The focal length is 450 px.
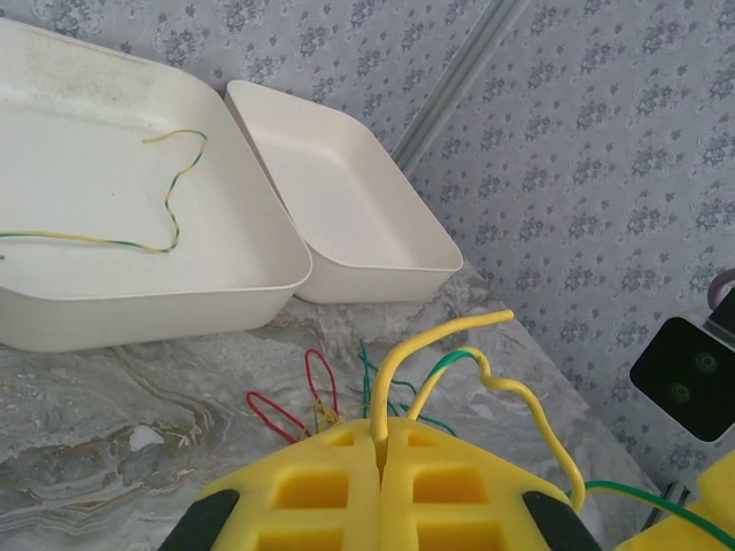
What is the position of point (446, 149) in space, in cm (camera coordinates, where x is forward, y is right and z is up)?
(89.1, 14.5, 25.0)

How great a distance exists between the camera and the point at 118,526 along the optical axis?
0.893 feet

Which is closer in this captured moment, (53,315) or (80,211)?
(53,315)

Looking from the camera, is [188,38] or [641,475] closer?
[188,38]

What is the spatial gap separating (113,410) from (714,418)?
1.156ft

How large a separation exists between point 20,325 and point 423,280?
1.297ft

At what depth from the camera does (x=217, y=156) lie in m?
0.54

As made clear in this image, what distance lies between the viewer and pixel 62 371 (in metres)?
0.32

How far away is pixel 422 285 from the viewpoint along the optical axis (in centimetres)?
56.3

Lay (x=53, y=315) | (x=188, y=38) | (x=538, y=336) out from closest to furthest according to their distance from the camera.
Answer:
(x=53, y=315)
(x=188, y=38)
(x=538, y=336)

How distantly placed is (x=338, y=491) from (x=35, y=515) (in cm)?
28.2

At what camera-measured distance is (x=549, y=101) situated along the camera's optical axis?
74.8 centimetres

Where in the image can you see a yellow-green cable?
[507,386]

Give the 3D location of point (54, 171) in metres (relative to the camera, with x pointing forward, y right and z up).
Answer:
(0.433, -0.310, 0.102)

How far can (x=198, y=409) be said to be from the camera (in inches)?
13.77

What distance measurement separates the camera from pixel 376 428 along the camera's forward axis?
0.273ft

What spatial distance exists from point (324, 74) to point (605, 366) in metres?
0.64

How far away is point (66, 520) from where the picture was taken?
0.26 metres
